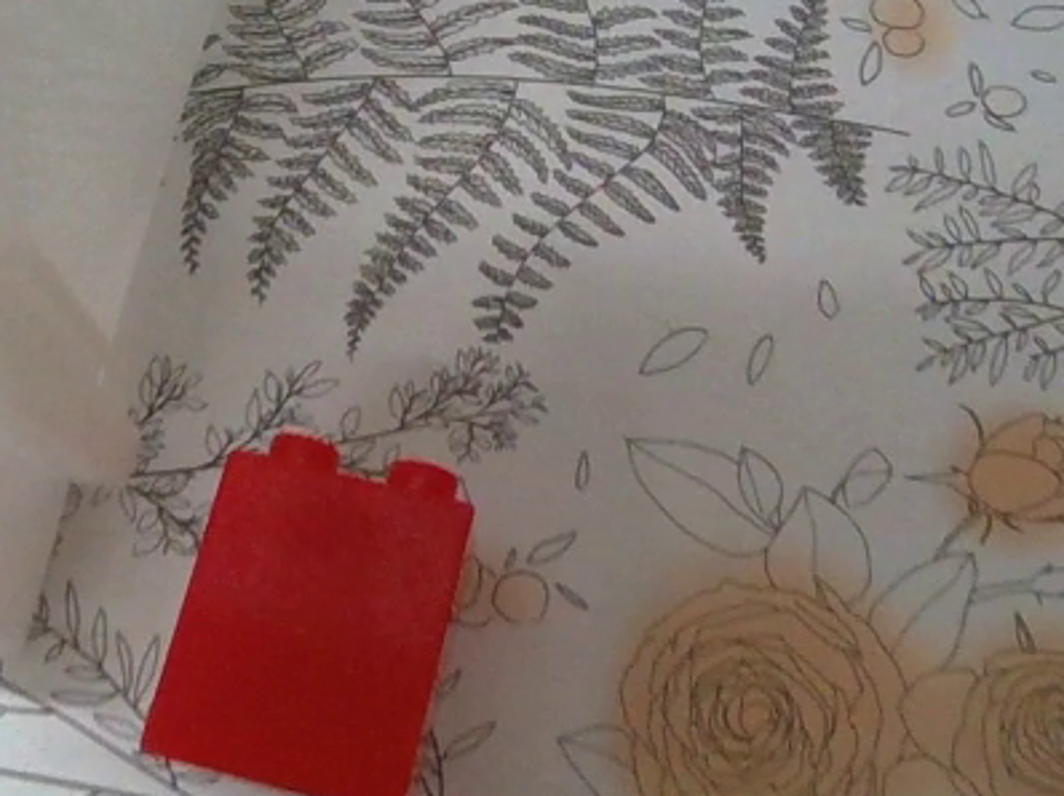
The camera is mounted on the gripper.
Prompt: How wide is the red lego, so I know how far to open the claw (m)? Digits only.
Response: 0.031

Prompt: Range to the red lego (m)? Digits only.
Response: 0.121

